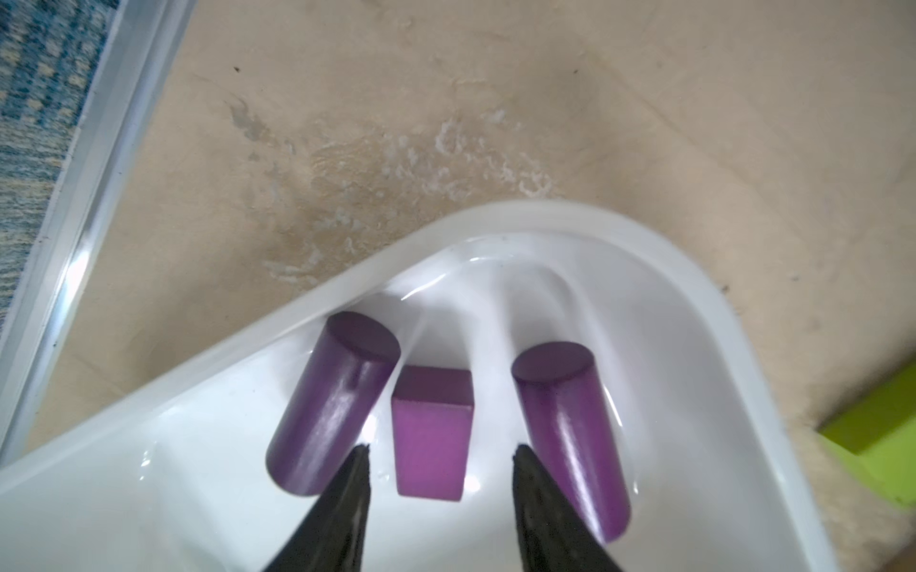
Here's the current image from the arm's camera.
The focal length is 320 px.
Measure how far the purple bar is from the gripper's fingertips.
0.023 m.

